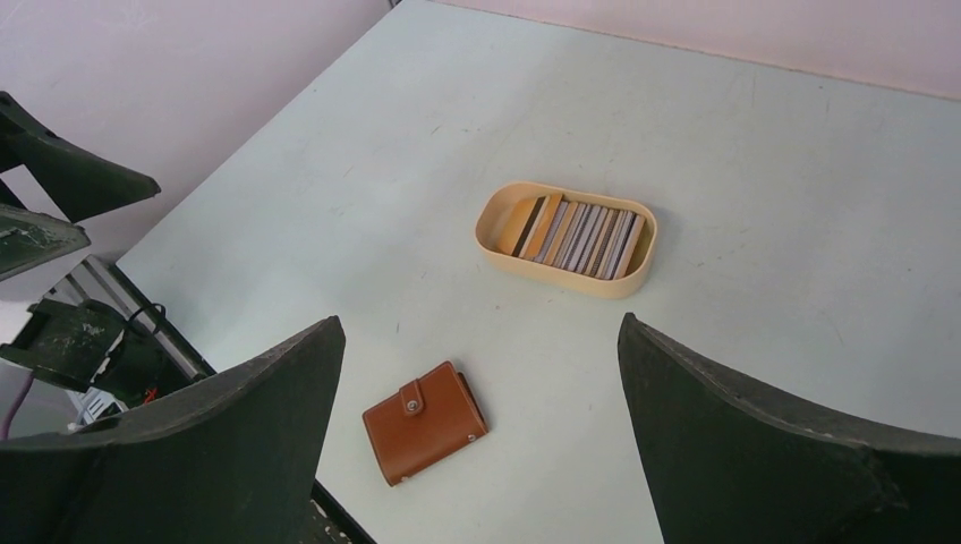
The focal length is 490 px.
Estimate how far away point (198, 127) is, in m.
0.81
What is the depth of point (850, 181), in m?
0.50
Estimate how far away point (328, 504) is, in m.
0.47
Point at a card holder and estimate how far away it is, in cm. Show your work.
Position in the image: (425, 422)
Opposite edges: (374, 450), (471, 394)
Size in pixels = sqrt((471 - 374)^2 + (450 - 394)^2) = 112 px
Physical size ≈ 10.6 cm
Depth = focal length * physical size / size in pixels = 490 * 10.6 / 112 = 46.4 cm
